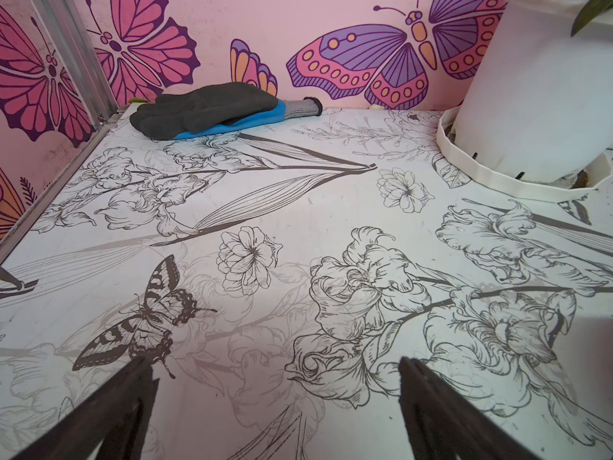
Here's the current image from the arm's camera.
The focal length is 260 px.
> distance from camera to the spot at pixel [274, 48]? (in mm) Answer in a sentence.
The camera is separated from the spot at pixel [274, 48] by 356 millimetres.
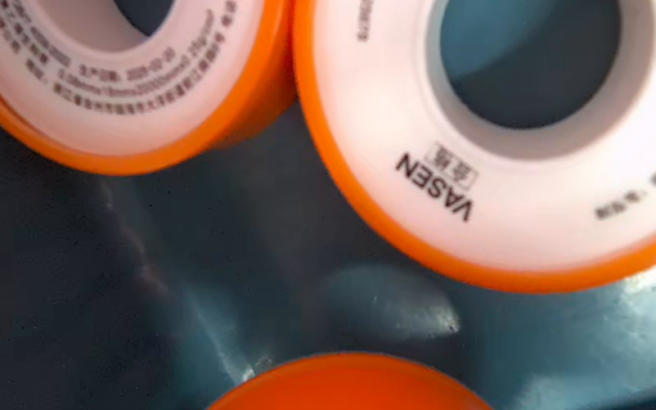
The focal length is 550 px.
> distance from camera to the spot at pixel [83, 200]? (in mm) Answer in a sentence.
The camera is separated from the spot at pixel [83, 200] by 129 millimetres.
